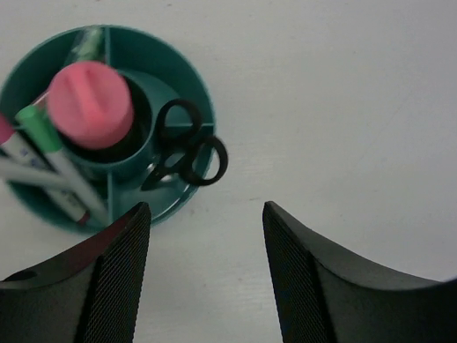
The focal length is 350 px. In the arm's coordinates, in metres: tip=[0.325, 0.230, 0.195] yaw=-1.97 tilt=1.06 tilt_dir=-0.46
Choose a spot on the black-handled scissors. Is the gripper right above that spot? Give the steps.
Black-handled scissors: at (181, 143)
Where the gripper would land: (184, 216)
Offset right in the picture ~ -0.008 m
Offset up in the picture ~ 0.049 m
Picture right, in the arm's axes = (cos(yaw), sin(yaw)) = (cos(-1.97), sin(-1.97)) = (-0.389, -0.921)
Picture up, in the arm's axes = (-sin(yaw), cos(yaw)) = (0.921, -0.389)
Move = offset right * picture right + offset up * picture up = -0.008 * (-0.389, -0.921) + 0.049 * (0.921, -0.389) = (0.048, -0.012) m
Target = tip + move = (0.325, 0.230) + (0.048, -0.012) = (0.373, 0.218) m
Length of the move = sqrt(0.048**2 + (-0.012)**2) = 0.049 m
Lined up (within 0.02 m)? 0.049 >= 0.02, so no
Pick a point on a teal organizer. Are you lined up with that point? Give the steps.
Teal organizer: at (160, 77)
Where the gripper would land: (184, 216)
Offset right in the picture ~ -0.025 m
Offset up in the picture ~ 0.116 m
Picture right, in the arm's axes = (cos(yaw), sin(yaw)) = (cos(-1.97), sin(-1.97)) = (-0.389, -0.921)
Picture up, in the arm's axes = (-sin(yaw), cos(yaw)) = (0.921, -0.389)
Move = offset right * picture right + offset up * picture up = -0.025 * (-0.389, -0.921) + 0.116 * (0.921, -0.389) = (0.117, -0.022) m
Target = tip + move = (0.325, 0.230) + (0.117, -0.022) = (0.442, 0.208) m
Length of the move = sqrt(0.117**2 + (-0.022)**2) = 0.119 m
Lined up (within 0.02 m)? 0.119 >= 0.02, so no
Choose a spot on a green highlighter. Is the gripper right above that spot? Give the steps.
Green highlighter: at (35, 121)
Where the gripper would land: (184, 216)
Offset right in the picture ~ -0.094 m
Offset up in the picture ~ 0.051 m
Picture right, in the arm's axes = (cos(yaw), sin(yaw)) = (cos(-1.97), sin(-1.97)) = (-0.389, -0.921)
Picture up, in the arm's axes = (-sin(yaw), cos(yaw)) = (0.921, -0.389)
Move = offset right * picture right + offset up * picture up = -0.094 * (-0.389, -0.921) + 0.051 * (0.921, -0.389) = (0.084, 0.067) m
Target = tip + move = (0.325, 0.230) + (0.084, 0.067) = (0.409, 0.297) m
Length of the move = sqrt(0.084**2 + 0.067**2) = 0.107 m
Lined up (within 0.02 m)? 0.107 >= 0.02, so no
